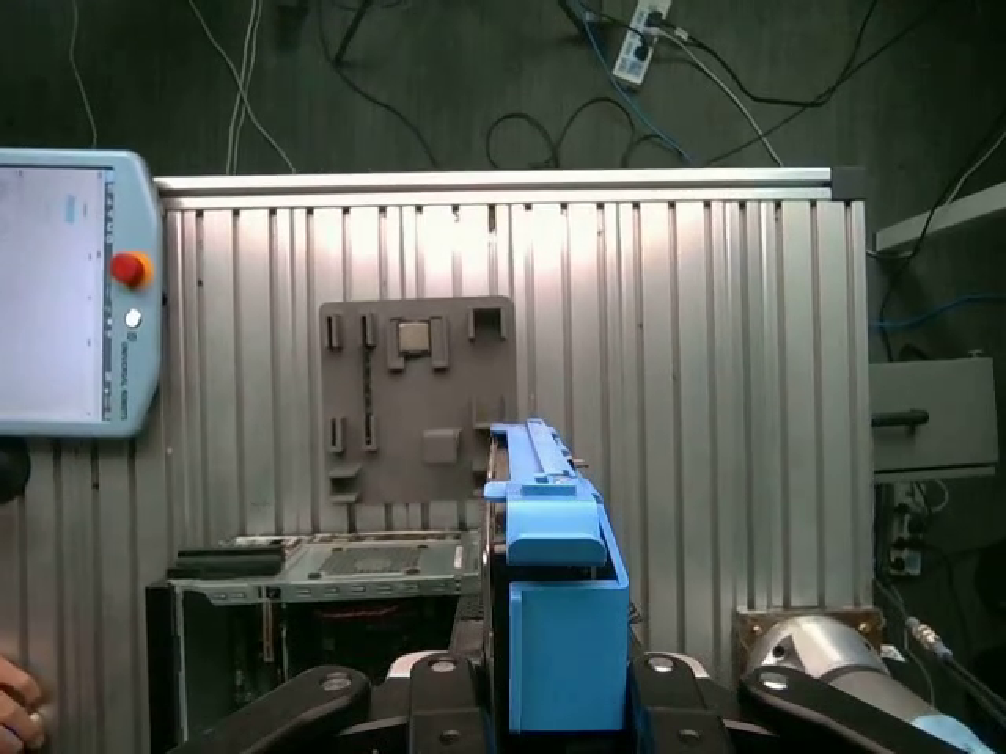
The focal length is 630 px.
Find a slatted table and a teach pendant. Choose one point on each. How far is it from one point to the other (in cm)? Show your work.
Slatted table: pixel (709, 362), depth ≈ 69.0 cm
Teach pendant: pixel (62, 300), depth ≈ 63.8 cm
Gap in the image plane ≈ 68.8 cm
Depth gap = 69.0 − 63.8 = 5.2 cm
Total distance = √(gap in the image plane² + depth gap²) = √(68.8² + 5.2²) = 69.0 cm
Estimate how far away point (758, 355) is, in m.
0.69
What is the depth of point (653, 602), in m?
0.69
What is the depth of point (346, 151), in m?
1.53
